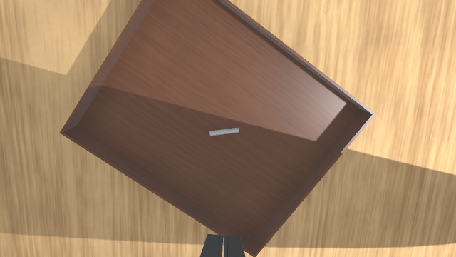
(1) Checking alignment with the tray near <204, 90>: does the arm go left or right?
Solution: Left.
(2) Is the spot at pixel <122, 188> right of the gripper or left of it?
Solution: Left.
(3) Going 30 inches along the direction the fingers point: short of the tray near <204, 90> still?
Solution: No.
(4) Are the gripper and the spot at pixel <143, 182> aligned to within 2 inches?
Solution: No.
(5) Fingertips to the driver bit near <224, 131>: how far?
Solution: ~11.8 inches.
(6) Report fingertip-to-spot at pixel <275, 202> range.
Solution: ~13.3 inches.
